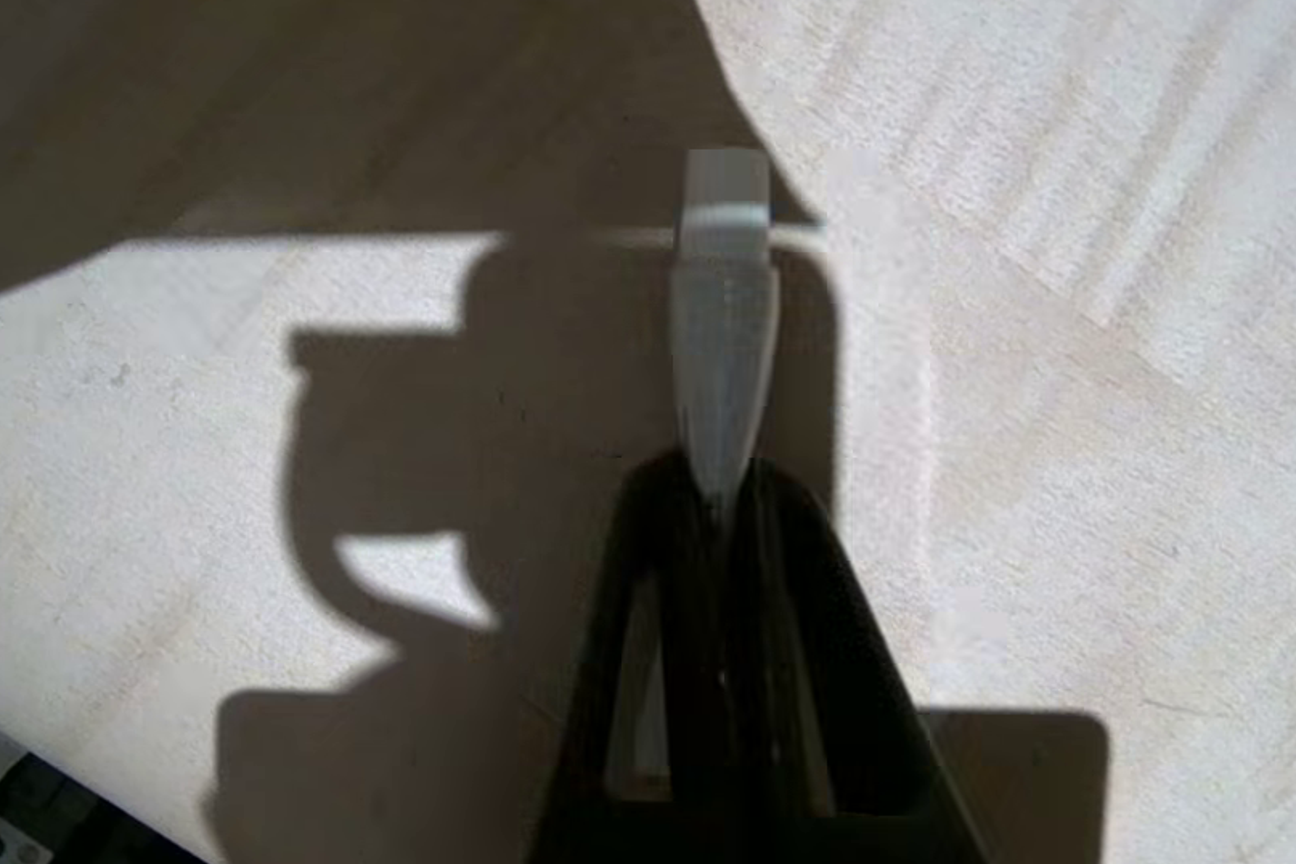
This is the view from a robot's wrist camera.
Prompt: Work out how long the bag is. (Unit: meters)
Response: 0.043 m

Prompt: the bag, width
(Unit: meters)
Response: 0.012 m

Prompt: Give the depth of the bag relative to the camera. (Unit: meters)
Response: 0.110 m

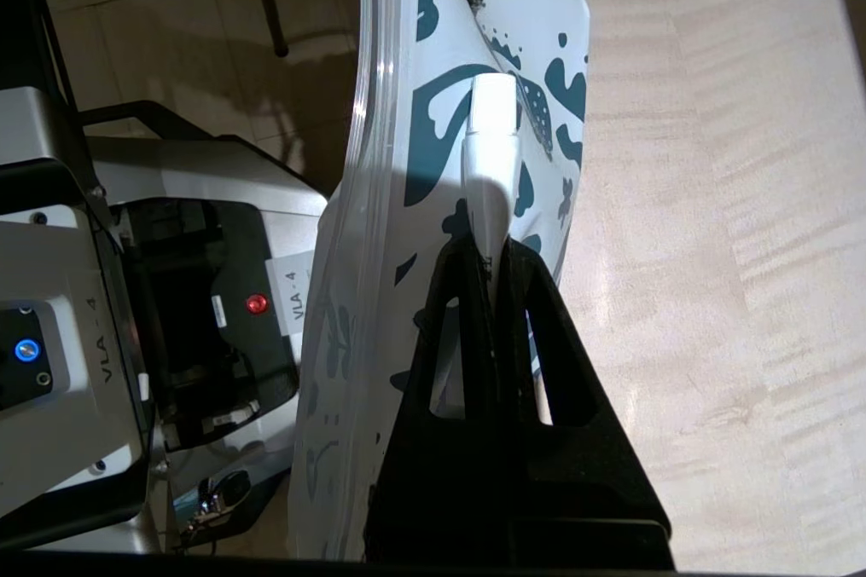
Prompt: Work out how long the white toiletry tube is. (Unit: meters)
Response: 0.042 m

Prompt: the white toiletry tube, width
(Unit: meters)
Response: 0.011 m

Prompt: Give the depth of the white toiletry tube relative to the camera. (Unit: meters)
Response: 0.108 m

